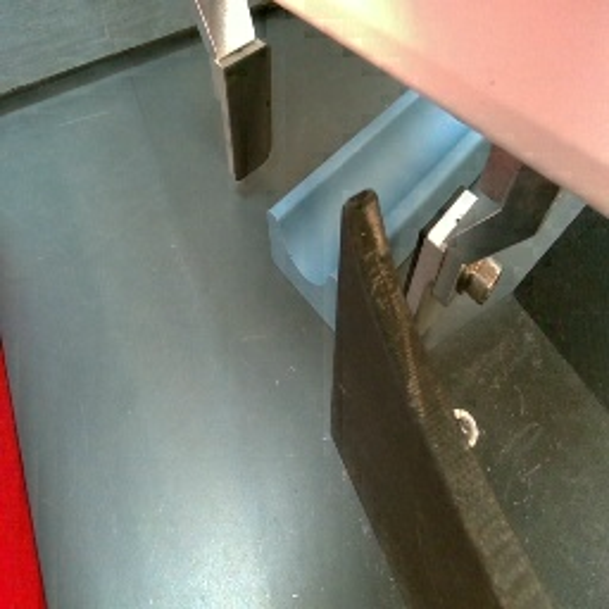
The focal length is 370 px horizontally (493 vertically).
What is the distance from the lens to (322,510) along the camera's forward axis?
0.367ft

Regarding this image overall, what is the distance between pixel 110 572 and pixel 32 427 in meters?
0.050

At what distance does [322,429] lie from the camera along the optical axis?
12.3 cm

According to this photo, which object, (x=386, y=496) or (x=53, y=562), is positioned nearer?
(x=386, y=496)

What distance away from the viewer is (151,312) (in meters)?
0.146

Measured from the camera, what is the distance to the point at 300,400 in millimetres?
127

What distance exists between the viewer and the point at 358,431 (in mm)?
92

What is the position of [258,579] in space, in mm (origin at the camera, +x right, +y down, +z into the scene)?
(-11, 58, 104)

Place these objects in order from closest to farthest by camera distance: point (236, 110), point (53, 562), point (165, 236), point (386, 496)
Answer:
point (386, 496) < point (53, 562) < point (236, 110) < point (165, 236)

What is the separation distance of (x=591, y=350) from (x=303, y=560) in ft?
0.335

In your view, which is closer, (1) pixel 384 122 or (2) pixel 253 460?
(2) pixel 253 460

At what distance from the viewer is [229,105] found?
138mm

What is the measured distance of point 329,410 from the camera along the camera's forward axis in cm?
12.5

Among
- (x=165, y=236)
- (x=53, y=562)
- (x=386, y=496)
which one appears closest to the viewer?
(x=386, y=496)

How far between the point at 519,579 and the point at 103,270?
0.524 ft

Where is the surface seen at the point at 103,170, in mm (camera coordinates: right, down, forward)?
(-97, -52, 185)

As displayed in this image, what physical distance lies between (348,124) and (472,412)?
126 millimetres

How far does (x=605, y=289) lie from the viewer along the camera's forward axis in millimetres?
115

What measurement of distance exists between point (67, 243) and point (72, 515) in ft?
0.300

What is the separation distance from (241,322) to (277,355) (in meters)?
0.018

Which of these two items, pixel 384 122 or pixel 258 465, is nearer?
pixel 258 465

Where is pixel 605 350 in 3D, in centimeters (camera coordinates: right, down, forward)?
(9.6, 1.0, 11.5)

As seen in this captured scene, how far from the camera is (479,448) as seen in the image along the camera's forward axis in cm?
11.0
